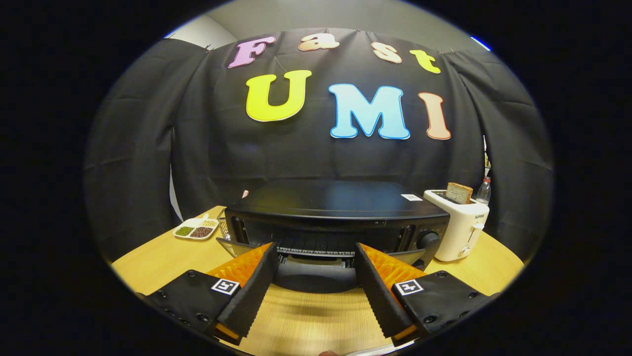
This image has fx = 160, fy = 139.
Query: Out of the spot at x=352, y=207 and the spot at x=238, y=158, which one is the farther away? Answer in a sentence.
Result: Between the spot at x=352, y=207 and the spot at x=238, y=158, the greater distance from the camera belongs to the spot at x=238, y=158.
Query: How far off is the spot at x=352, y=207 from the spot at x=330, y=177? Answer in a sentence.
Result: The Euclidean distance from the spot at x=330, y=177 to the spot at x=352, y=207 measures 40.3cm.
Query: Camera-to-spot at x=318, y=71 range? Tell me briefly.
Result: The spot at x=318, y=71 sits 54.4cm from the camera.
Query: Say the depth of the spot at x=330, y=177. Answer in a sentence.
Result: In this image, the depth of the spot at x=330, y=177 is roughly 59.9cm.
